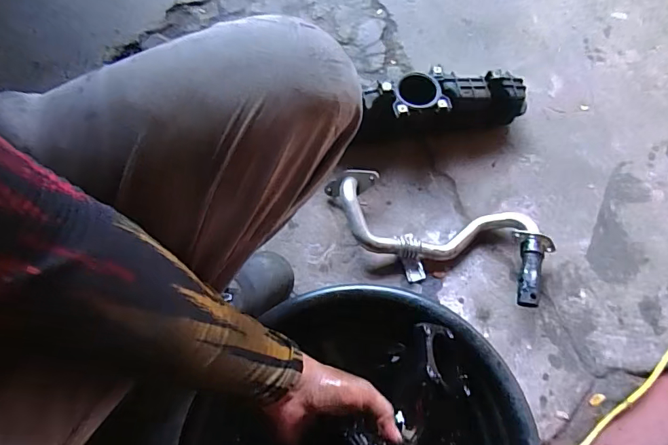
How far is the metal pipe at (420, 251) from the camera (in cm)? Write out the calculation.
Edge pixels: (326, 185), (555, 251)
Physical size ≈ 37.1 cm
Size in the image = √((555 − 326)² + (251 − 185)²) = 238 px
Focal length ≈ 450 px
Distance = focal length × physical size ÷ size in the image = 450 × 37.1 ÷ 238 = 70.1 cm
